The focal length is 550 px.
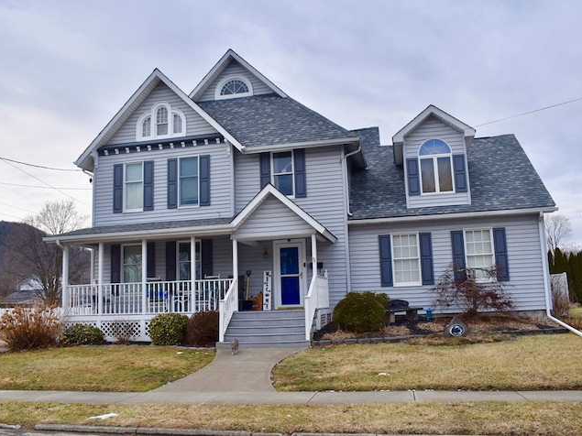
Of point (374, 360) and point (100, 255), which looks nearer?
point (374, 360)

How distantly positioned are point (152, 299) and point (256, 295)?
11.0 ft

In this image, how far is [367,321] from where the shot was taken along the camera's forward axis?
1449 centimetres

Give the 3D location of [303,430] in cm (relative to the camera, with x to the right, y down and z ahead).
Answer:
(17, 273, 712)

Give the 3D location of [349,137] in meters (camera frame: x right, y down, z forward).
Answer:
(1.86, -2.54, 17.50)

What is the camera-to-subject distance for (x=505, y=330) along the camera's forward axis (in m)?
14.5

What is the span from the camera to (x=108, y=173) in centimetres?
1953

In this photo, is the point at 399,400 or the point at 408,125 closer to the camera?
the point at 399,400

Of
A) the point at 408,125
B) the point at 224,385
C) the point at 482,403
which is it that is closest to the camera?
the point at 482,403

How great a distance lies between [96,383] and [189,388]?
2.04 meters

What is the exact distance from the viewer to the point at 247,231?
1611cm

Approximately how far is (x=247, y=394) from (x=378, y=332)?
5681 mm

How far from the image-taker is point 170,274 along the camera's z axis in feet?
61.2

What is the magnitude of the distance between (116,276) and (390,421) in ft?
45.7

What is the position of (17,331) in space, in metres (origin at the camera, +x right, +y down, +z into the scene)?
(-7.73, 3.20, 15.61)

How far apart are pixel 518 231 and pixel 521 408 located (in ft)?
35.8

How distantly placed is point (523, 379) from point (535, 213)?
9315mm

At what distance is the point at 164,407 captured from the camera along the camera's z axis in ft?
29.0

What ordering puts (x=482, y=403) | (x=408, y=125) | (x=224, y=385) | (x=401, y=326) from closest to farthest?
(x=482, y=403) < (x=224, y=385) < (x=401, y=326) < (x=408, y=125)

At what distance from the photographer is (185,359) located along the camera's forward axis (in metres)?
13.2

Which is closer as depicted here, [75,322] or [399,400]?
[399,400]

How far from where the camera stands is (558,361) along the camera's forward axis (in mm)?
10411

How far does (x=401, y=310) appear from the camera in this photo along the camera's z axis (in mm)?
16378
